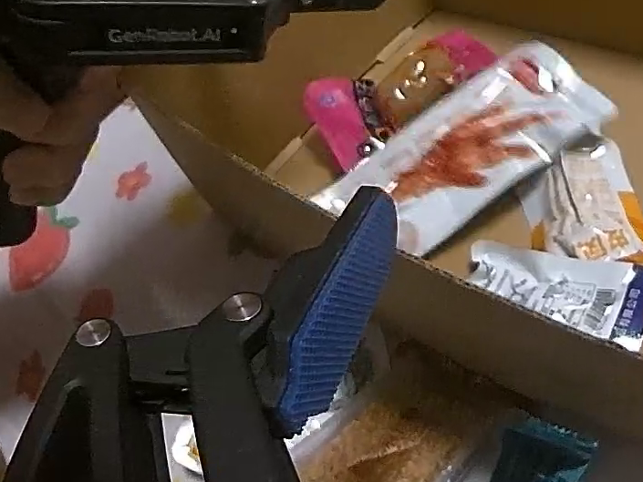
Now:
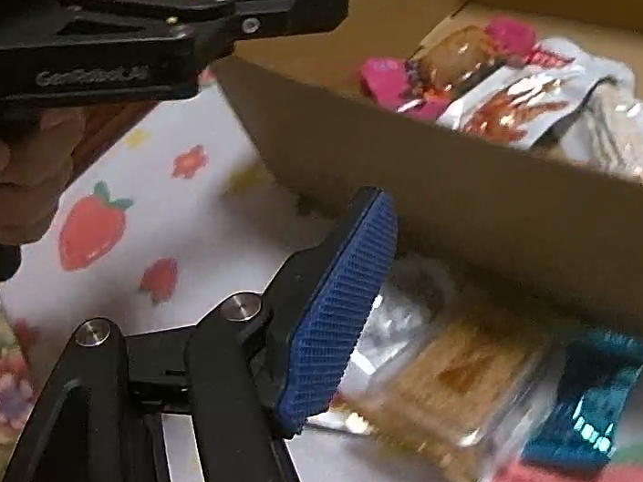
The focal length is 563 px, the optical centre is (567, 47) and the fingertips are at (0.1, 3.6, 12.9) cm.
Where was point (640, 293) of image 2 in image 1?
[593, 376]
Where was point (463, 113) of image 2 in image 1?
[420, 140]
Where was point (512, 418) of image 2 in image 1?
out of view
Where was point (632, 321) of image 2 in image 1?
[580, 410]
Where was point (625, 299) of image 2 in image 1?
[574, 383]
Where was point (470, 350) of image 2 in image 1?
[388, 440]
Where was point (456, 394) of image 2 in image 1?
out of view
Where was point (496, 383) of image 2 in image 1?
[416, 478]
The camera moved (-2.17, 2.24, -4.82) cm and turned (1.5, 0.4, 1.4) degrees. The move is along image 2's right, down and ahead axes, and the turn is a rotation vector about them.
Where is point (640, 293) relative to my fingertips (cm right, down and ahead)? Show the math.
Same point in image 1: (593, 376)
Lens distortion: too large to triangulate
Estimated depth ≈ 20.0 cm
Right of the camera ≈ 2.8 cm
Down from the camera ≈ 9.5 cm
Offset = (right, down, depth) - fingertips = (2.8, 9.5, 20.0) - (0.1, 3.6, 12.9) = (2.7, 5.9, 7.1) cm
Between the fingers? no
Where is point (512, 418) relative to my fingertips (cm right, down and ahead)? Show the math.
Same point in image 1: out of view, so can't triangulate
Estimated depth ≈ 19.2 cm
Right of the camera ≈ -2.3 cm
Down from the camera ≈ 15.1 cm
Offset = (right, down, depth) - fingertips = (-2.3, 15.1, 19.2) - (0.1, 3.6, 12.9) = (-2.4, 11.5, 6.3) cm
Between the fingers? no
